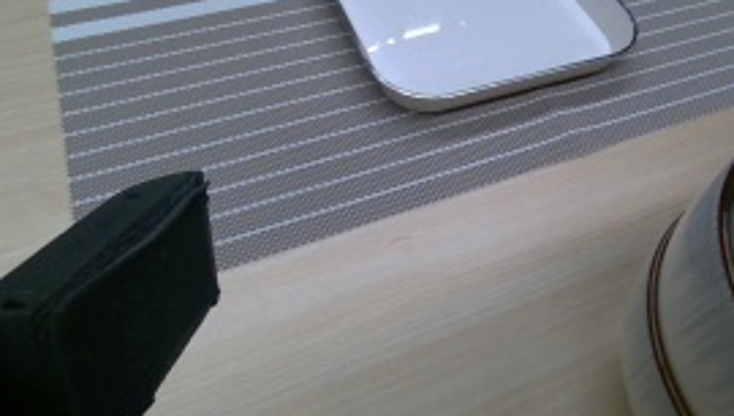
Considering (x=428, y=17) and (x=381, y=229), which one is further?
(x=428, y=17)

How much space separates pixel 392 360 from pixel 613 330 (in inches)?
3.47

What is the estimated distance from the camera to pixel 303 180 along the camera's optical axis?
0.265 metres

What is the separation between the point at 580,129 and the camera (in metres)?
0.284

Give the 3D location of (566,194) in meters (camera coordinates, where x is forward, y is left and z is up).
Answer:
(0.263, -0.092, 0.006)

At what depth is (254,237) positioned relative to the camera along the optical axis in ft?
0.819

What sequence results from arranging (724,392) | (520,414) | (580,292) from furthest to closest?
(580,292) → (520,414) → (724,392)

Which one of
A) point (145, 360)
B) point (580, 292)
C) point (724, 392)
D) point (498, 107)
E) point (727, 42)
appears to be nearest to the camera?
point (145, 360)

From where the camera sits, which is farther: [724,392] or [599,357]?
[599,357]

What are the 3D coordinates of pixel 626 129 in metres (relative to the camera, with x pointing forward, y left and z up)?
(0.284, -0.132, 0.040)

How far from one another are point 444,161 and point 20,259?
0.175m

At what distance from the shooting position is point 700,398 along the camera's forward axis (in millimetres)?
142

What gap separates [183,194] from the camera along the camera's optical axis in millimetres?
85

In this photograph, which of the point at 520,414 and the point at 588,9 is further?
the point at 588,9

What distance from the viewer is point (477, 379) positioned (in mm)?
219

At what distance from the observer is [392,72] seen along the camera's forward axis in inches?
11.77

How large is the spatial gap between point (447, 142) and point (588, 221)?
7.4 centimetres

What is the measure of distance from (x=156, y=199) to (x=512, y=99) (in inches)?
9.45

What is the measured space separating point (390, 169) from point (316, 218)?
0.041 meters

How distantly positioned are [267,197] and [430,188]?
0.233 ft

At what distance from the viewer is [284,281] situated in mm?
240

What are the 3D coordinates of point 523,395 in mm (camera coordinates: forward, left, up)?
(216, -58, -69)

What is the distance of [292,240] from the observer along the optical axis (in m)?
0.249
